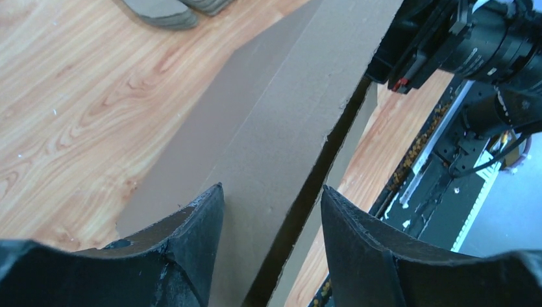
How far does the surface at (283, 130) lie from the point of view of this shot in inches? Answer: Approximately 6.5 inches.
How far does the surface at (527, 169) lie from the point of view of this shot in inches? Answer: Approximately 18.8 inches.
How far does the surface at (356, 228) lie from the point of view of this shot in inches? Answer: Approximately 3.5 inches.
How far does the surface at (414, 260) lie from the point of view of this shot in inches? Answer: Approximately 2.0 inches.
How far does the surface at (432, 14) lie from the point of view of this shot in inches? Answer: Approximately 7.6 inches.
